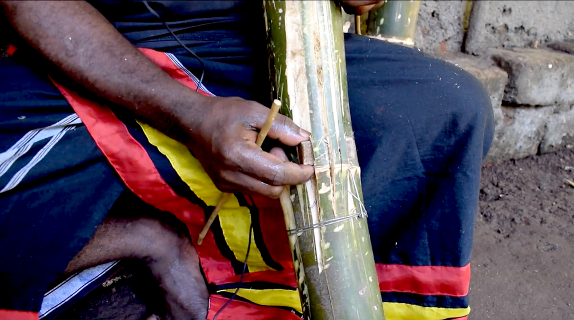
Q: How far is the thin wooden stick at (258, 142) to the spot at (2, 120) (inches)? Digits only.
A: 12.1
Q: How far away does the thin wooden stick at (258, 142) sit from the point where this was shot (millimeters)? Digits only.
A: 771
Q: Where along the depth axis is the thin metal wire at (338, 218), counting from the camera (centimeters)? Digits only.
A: 77.8
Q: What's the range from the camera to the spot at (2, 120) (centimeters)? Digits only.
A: 80.0
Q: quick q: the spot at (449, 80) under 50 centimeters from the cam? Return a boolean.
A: false
